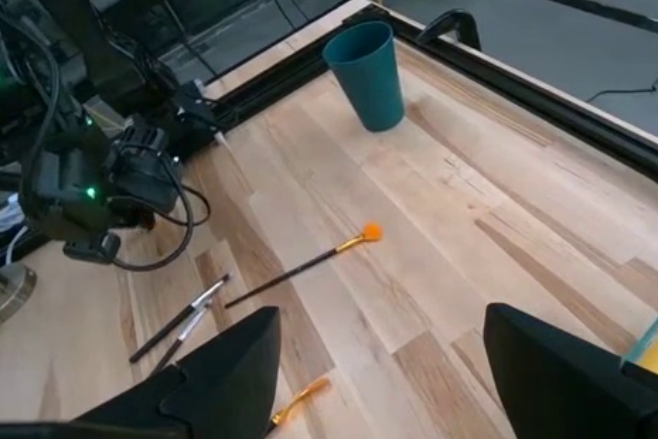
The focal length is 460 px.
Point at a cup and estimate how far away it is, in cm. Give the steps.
Position in the image: (345, 53)
Edge pixels: (349, 28), (397, 123)
Size in pixels = √((397 - 349)² + (123 - 28)²) = 106 px
True size ≈ 12.3 cm
Depth = focal length × true size / size in pixels = 460 × 12.3 / 106 = 53.4 cm
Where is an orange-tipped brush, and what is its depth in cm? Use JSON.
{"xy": [371, 234], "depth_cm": 46.9}
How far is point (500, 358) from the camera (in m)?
0.097
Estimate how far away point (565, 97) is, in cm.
48.3
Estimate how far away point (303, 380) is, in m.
0.393
